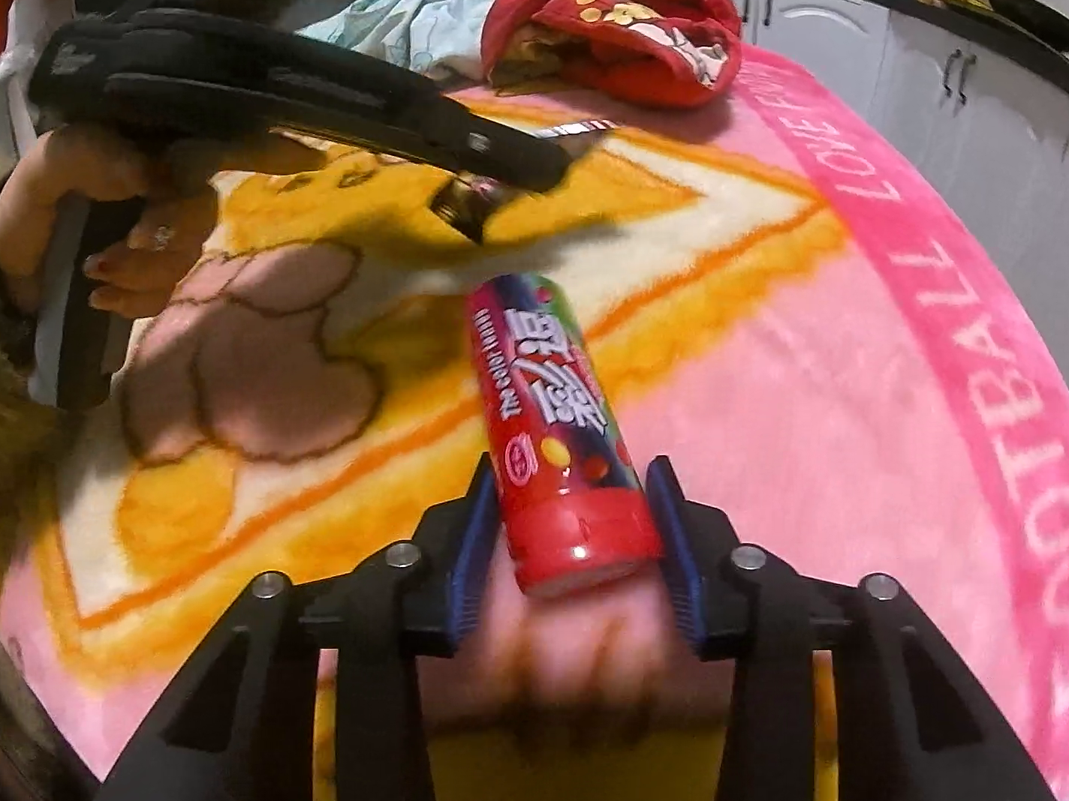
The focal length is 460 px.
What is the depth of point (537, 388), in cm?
11.4
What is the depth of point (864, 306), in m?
0.163
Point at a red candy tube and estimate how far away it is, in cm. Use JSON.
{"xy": [572, 500], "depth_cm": 9.6}
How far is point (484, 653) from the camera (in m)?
0.093
